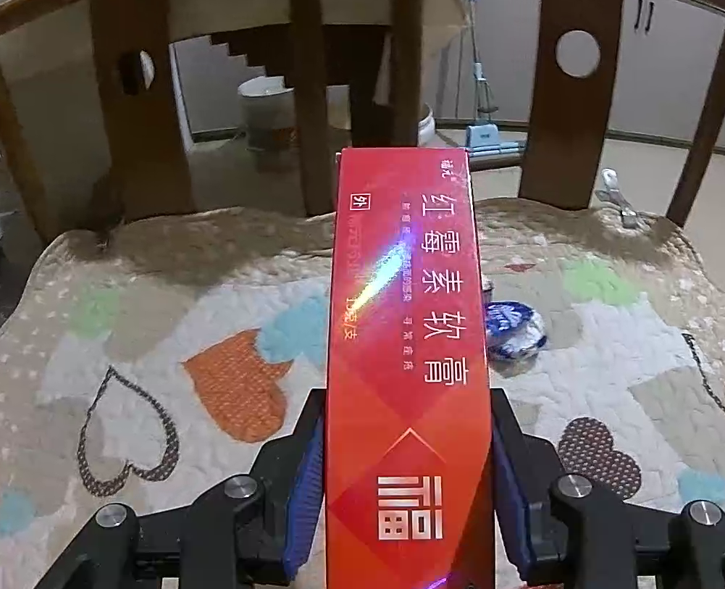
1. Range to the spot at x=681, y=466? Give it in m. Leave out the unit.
0.265
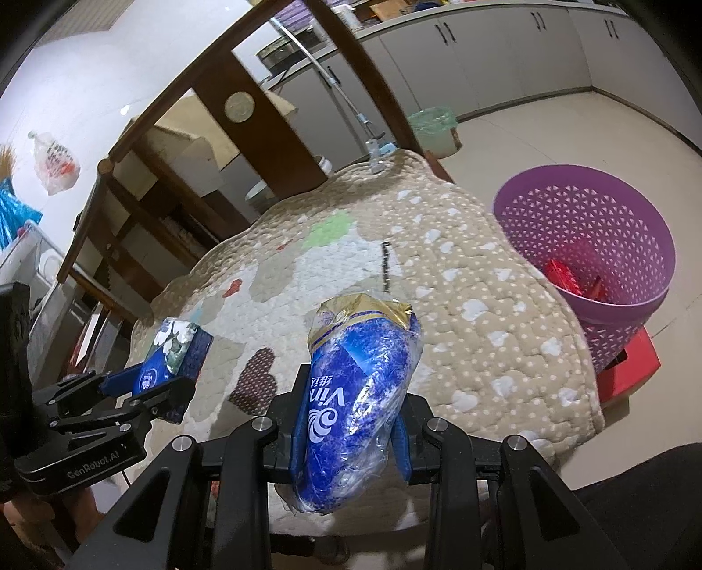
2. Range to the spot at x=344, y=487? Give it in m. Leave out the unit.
0.072
